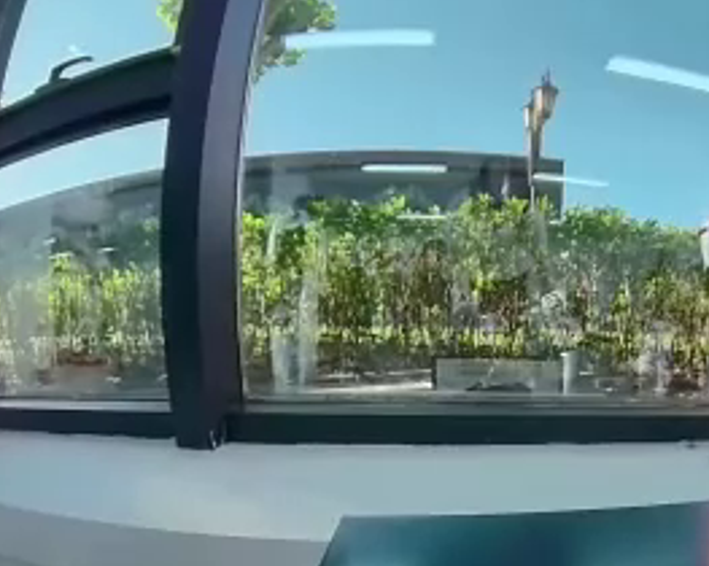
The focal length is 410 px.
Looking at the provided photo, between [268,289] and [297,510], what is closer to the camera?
[297,510]

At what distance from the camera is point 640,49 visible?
676 millimetres

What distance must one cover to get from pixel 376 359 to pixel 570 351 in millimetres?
372

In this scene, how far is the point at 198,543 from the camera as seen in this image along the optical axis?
0.43 metres

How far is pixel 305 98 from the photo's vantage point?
2.742 ft

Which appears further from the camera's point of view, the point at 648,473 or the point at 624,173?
the point at 624,173

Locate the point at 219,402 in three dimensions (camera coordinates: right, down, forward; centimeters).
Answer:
(-24.8, 20.1, 74.6)

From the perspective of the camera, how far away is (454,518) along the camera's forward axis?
0.24m

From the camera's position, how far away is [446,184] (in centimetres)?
76.0

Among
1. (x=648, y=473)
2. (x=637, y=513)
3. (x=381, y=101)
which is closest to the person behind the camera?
(x=637, y=513)

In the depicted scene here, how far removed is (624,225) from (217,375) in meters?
0.79

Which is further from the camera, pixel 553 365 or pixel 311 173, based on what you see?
pixel 311 173

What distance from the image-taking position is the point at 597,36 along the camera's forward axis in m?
0.70

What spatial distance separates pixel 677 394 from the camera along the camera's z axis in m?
0.62

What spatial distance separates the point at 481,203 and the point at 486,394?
1.176 feet

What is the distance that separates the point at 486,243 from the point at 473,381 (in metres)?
0.26

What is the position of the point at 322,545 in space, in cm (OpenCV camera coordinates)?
(-5.2, 26.9, 38.9)

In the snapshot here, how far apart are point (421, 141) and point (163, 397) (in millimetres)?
699

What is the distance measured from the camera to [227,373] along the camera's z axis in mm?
785

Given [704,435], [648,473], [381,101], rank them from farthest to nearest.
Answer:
[381,101]
[704,435]
[648,473]

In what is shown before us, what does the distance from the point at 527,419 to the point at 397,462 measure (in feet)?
0.77

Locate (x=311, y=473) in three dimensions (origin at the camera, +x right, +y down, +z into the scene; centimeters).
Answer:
(-7.6, 26.9, 57.6)

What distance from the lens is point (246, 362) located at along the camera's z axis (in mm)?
842
